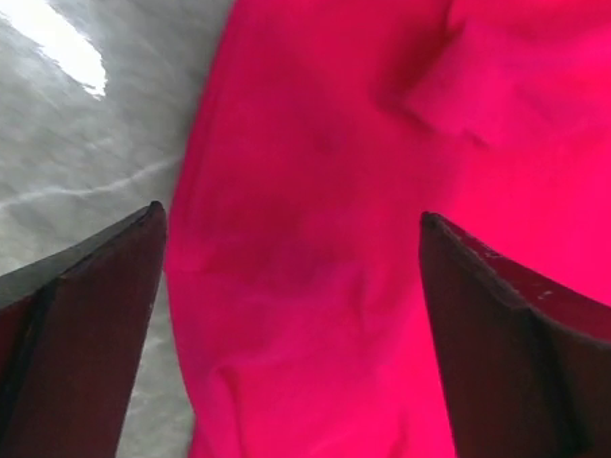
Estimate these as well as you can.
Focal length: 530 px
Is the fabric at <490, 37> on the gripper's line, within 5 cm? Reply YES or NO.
NO.
